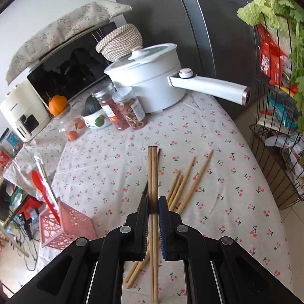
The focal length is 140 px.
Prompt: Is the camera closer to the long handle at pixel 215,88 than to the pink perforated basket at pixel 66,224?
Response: no

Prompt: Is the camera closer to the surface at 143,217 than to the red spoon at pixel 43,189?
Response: yes

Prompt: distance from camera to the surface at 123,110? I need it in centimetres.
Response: 36.8 cm

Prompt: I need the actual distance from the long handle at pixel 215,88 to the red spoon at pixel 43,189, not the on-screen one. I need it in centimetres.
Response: 38.7 cm

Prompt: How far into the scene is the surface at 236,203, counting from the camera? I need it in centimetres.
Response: 20.1 cm

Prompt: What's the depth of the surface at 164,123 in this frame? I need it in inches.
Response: 15.6 in

